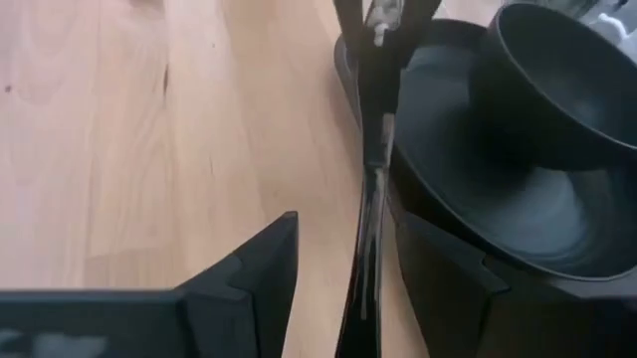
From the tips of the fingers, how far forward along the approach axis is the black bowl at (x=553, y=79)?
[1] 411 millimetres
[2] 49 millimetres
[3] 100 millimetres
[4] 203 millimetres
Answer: [4] 203 millimetres
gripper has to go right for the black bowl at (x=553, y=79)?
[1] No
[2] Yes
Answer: [2] Yes
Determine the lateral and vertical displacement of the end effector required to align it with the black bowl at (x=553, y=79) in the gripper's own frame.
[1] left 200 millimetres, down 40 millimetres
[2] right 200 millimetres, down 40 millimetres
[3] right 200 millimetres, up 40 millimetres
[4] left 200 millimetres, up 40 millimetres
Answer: [3] right 200 millimetres, up 40 millimetres
